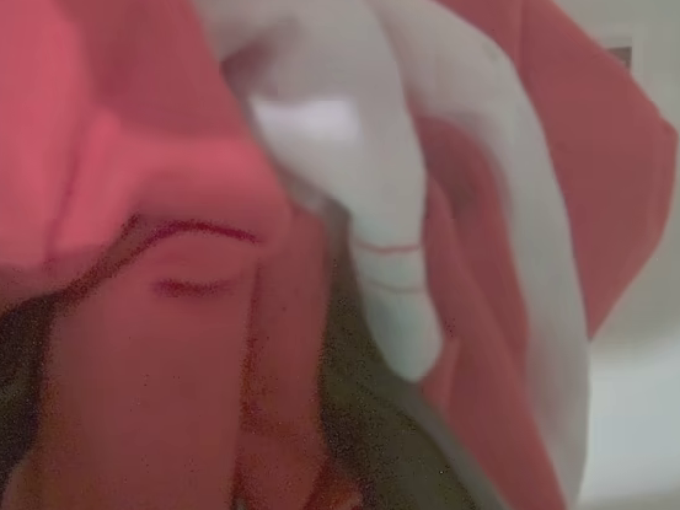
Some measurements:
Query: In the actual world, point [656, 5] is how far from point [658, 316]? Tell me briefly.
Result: About 7.6 cm, straight-line.
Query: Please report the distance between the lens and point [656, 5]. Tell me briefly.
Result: Roughly 15.3 cm.
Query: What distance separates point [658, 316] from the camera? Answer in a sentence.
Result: It's roughly 17.5 cm from the lens.
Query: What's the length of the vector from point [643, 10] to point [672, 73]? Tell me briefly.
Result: About 1.7 cm.
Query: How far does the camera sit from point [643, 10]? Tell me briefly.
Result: Looks like 15.3 cm.
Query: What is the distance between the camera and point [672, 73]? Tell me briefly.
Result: Approximately 15.9 cm.
